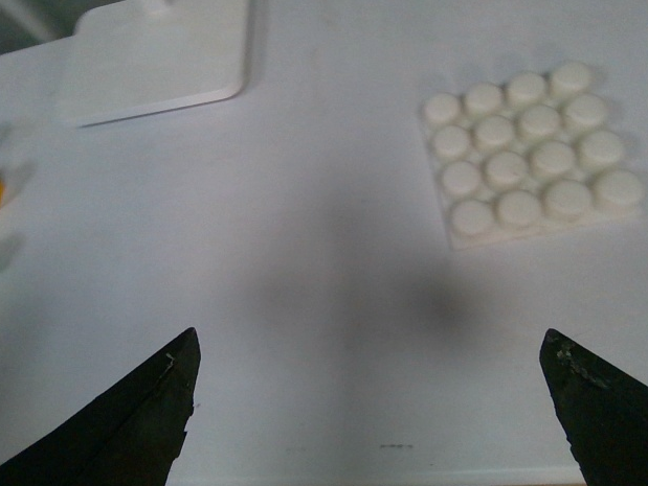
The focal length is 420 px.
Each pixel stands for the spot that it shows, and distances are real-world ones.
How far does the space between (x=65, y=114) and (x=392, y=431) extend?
46.5 centimetres

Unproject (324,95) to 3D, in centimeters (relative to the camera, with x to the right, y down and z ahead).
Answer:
(0.0, -14.2, 40.1)

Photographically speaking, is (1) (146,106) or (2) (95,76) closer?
(1) (146,106)

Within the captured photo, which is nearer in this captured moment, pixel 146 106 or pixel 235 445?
pixel 235 445

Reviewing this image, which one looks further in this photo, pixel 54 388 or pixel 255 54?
pixel 255 54

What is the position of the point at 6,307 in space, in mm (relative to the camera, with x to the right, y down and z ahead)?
(-296, 61, 388)

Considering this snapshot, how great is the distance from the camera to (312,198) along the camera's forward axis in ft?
1.170

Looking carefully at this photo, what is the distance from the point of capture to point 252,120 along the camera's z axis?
411 millimetres

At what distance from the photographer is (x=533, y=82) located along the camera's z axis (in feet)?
1.104

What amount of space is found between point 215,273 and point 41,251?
0.194m

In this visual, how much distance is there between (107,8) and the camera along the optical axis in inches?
20.73

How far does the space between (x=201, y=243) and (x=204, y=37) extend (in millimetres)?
243

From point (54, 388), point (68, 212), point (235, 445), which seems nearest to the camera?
point (235, 445)

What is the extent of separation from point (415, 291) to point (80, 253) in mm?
309

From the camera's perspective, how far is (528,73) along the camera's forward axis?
13.49 inches

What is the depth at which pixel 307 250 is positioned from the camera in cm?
33.5

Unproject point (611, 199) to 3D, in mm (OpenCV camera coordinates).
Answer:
(189, -29, 270)

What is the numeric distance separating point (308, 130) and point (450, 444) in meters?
0.282

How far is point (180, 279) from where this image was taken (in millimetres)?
354

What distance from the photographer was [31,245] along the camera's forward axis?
413mm

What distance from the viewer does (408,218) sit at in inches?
12.66

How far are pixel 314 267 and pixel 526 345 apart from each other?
15.7cm

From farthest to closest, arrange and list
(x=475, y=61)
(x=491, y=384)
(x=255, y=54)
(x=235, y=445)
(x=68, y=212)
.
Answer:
(x=255, y=54) → (x=68, y=212) → (x=475, y=61) → (x=235, y=445) → (x=491, y=384)
